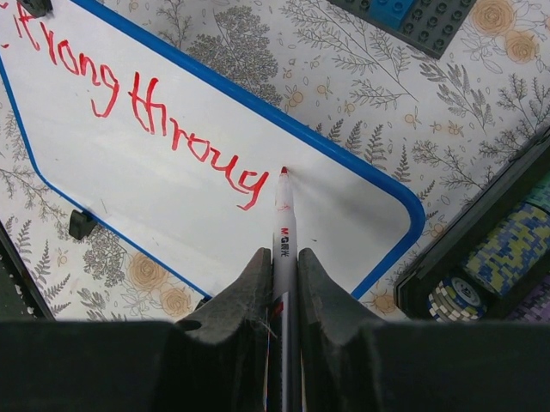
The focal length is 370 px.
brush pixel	Brush not found.
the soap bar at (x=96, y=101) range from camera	Not in the image.
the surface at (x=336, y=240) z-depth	8 inches.
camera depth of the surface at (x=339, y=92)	14 inches.
